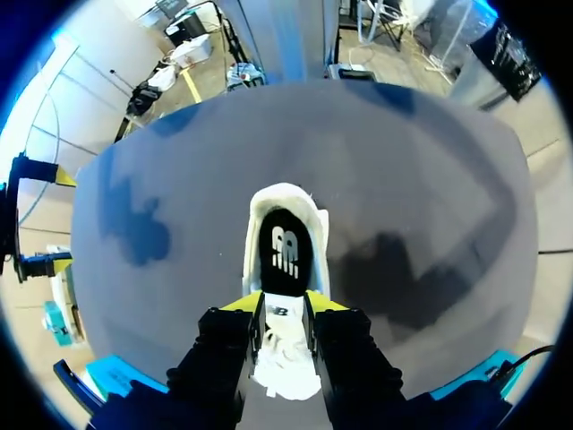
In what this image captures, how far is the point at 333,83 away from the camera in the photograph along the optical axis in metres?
0.28

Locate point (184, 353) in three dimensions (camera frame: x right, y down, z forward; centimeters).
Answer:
(-19.0, 25.3, 25.3)

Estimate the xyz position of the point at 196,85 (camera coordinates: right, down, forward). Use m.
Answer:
(-0.837, -1.262, 1.312)

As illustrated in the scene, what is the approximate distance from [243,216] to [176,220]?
0.12 m

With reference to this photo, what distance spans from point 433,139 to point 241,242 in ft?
1.22

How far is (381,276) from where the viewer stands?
0.754 feet

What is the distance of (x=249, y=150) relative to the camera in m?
0.28

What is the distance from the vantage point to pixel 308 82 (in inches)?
11.10

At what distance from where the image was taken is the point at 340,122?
0.26 meters

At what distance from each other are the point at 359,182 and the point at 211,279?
260mm

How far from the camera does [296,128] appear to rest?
27.2cm

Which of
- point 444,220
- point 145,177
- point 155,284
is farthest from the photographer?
point 145,177

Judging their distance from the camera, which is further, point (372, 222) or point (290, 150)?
point (290, 150)

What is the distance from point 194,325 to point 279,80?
31.03 inches

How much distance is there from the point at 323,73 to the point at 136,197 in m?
0.77

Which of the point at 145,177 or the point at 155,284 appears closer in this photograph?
the point at 155,284

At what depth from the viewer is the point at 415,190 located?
0.23 m

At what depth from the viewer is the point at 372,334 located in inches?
8.63

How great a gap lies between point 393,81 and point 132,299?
1929 mm

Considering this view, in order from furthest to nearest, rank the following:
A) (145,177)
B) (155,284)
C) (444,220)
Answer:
1. (145,177)
2. (155,284)
3. (444,220)

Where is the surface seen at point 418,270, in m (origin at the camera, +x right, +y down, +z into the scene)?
(0.197, 0.076, 0.221)

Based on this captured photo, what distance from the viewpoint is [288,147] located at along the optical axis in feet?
0.89

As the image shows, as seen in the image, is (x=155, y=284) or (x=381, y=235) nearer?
(x=381, y=235)
